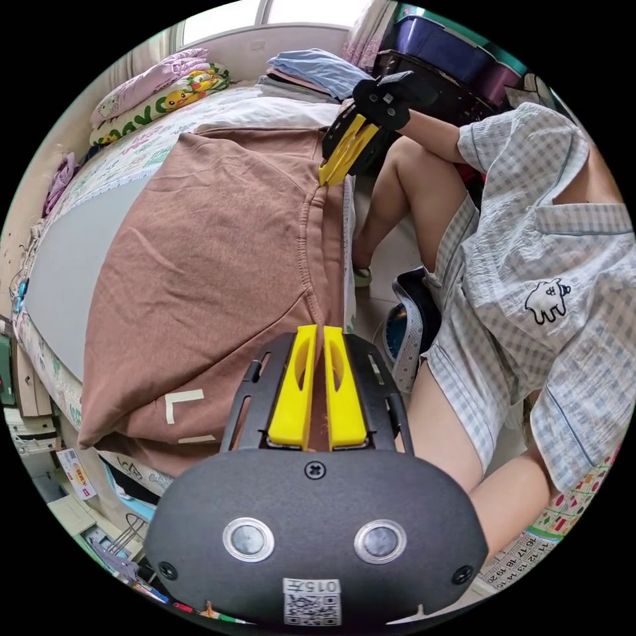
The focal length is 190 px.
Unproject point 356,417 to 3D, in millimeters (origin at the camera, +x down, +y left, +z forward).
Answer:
(38, -14, 67)

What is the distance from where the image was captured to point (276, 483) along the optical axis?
0.040 metres

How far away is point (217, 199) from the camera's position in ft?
0.687

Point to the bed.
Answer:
(73,264)

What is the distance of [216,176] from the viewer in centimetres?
21.8

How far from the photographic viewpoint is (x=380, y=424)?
6.4 centimetres

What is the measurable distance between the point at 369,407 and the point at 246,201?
28.1 centimetres

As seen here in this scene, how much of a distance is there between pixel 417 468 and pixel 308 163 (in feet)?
1.252

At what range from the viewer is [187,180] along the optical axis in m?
0.207

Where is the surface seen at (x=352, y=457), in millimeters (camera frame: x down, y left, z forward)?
(41, -10, 48)

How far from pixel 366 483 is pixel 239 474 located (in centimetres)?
3.8

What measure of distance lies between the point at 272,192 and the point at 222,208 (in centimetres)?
7.4

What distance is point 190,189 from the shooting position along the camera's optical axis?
206 mm

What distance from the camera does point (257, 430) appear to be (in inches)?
2.39

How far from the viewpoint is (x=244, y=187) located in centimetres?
21.9
